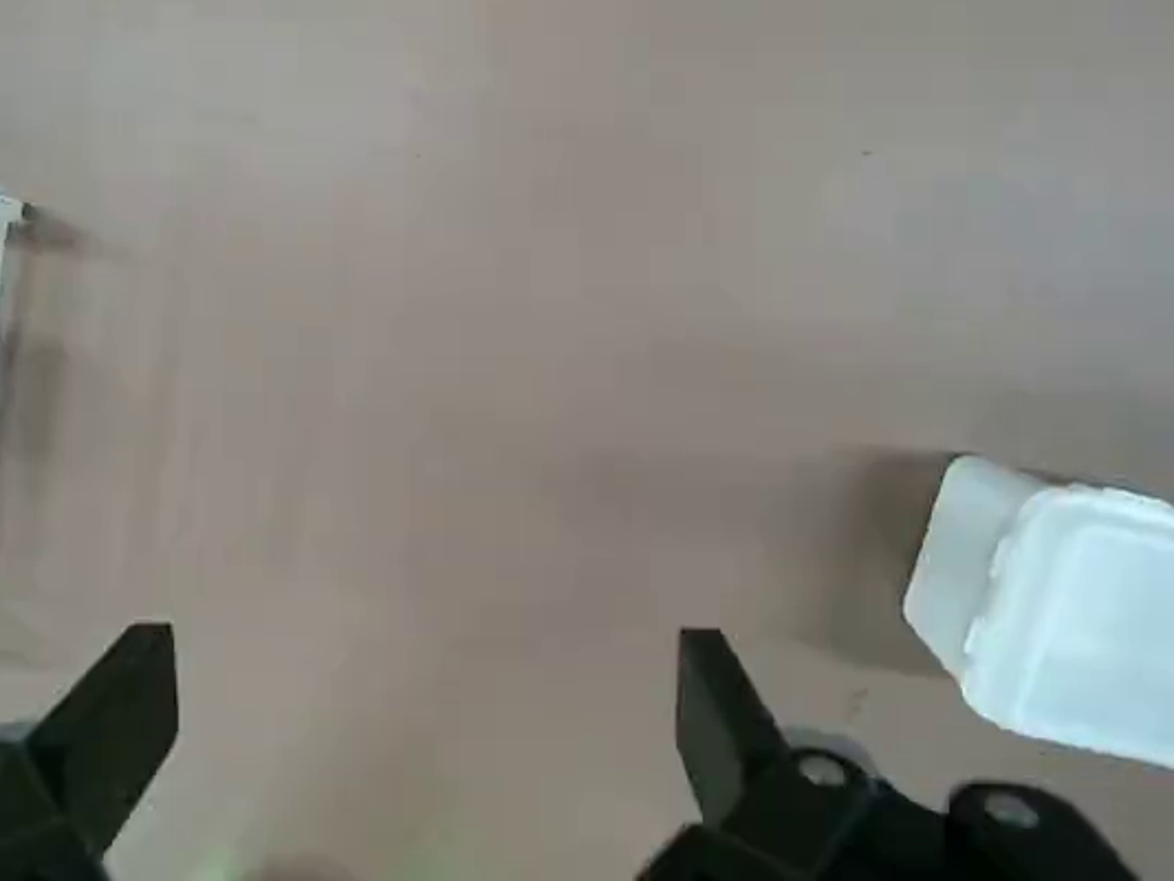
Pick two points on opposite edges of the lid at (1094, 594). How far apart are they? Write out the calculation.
Actual size ≈ 14.8 cm
Opposite edges: (1064, 741), (1116, 491)
Size in pixels = √((1116 − 1064)² + (741 − 491)²) = 255 px
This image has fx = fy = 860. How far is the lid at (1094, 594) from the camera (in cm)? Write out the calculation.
Depth = focal length × actual size / size in pixels = 860 × 14.8 / 255 = 49.9 cm
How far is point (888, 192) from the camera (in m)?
0.57
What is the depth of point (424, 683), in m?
0.65
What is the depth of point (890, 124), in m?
0.56
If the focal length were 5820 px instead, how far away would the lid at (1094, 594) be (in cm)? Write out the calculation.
Depth = focal length × actual size / size in pixels = 5820 × 14.8 / 255 = 337.8 cm
